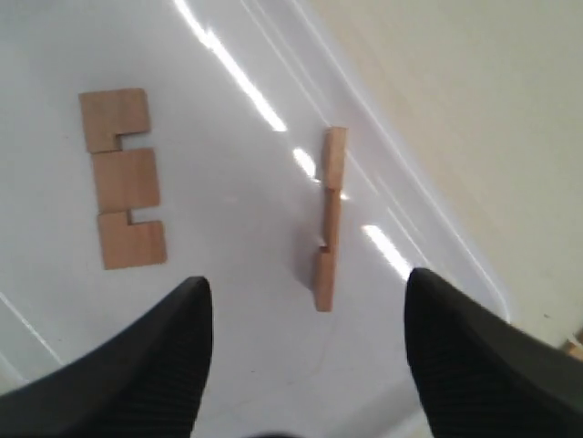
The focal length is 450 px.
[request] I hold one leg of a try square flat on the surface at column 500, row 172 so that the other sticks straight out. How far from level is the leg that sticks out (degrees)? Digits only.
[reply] 90
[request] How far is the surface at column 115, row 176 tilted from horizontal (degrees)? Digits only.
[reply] 1
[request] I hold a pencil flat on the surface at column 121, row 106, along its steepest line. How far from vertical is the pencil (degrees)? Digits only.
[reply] 89
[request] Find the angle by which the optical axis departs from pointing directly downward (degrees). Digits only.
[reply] 10
